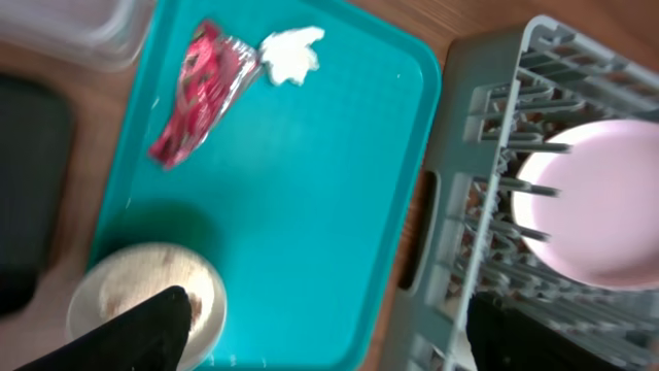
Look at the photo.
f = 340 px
Q: hmm, the red wrapper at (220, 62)... left of my hand or right?
A: Left.
Q: Check whether the white tissue lies right of the TCP. Reply YES or NO.
A: NO.
Q: If the end effector travels 50 cm straight along where it's pointed, does it stop short of the white tissue? Reply YES or NO.
A: NO.
Q: How far laterally do the gripper fingers have to travel to be aligned with the teal tray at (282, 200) in centimeters?
A: Left 5.1 cm.
Q: would 20 cm of forward travel leave the gripper short of the teal tray
Reply YES or NO.
A: YES.
Q: Approach-axis distance from fingertips to the red wrapper, please. Answer in centimeters.
A: 24.8 cm.
